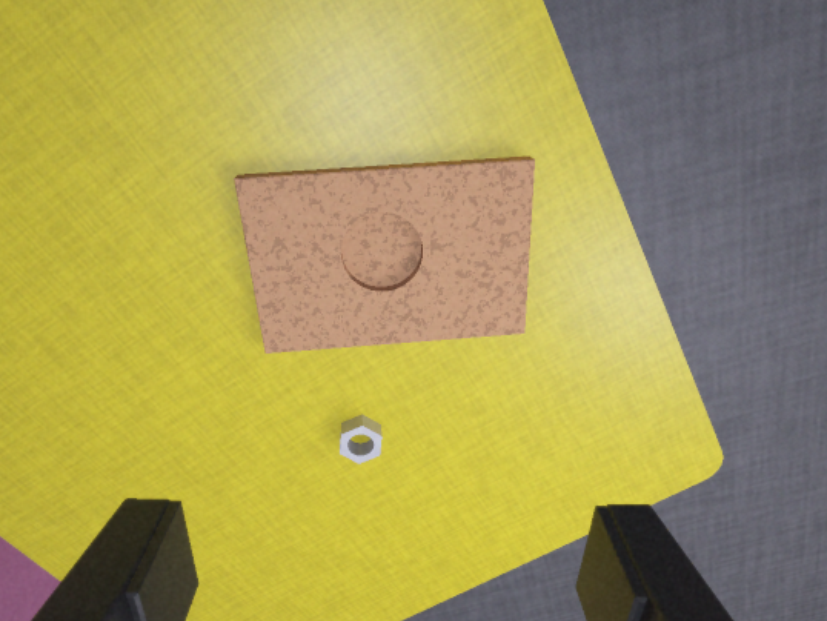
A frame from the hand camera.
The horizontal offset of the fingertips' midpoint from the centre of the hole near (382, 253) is 0.8 cm.
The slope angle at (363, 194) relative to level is 0 degrees.
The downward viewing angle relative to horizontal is 66 degrees.
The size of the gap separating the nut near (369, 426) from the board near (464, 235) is 4.0 cm.
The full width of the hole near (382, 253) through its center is 3.3 cm.
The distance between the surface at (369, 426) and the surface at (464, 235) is 10.0 cm.
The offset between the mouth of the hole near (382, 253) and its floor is 0.6 cm.
